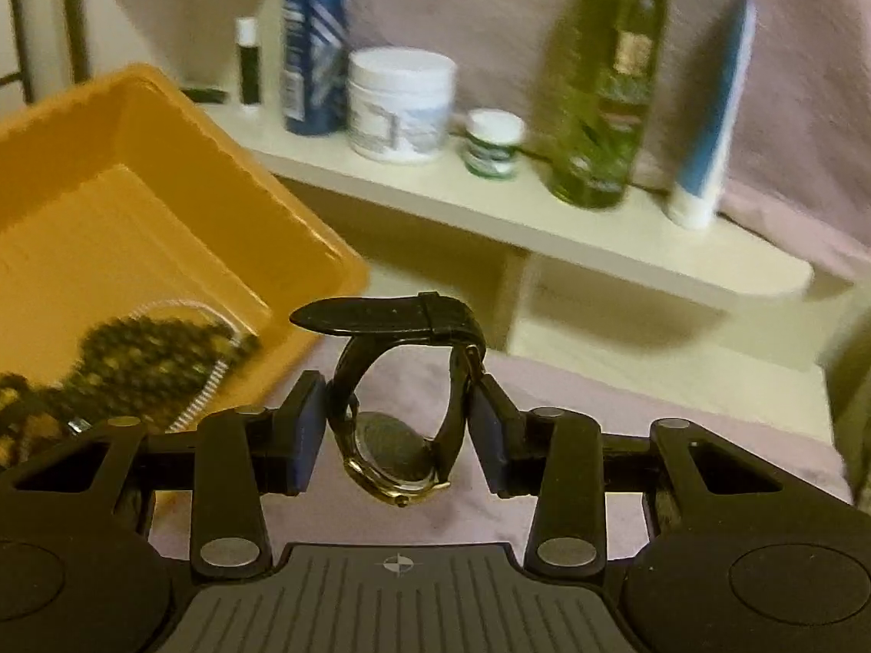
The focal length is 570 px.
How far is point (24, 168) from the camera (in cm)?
28.1
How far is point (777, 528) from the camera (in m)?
0.052
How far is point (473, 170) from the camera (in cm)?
33.8
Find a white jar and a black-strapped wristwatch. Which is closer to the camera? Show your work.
White jar: at (400, 90), depth ≈ 31.6 cm
Black-strapped wristwatch: at (392, 461), depth ≈ 14.0 cm
Depths: 14.0 < 31.6
Closer: black-strapped wristwatch
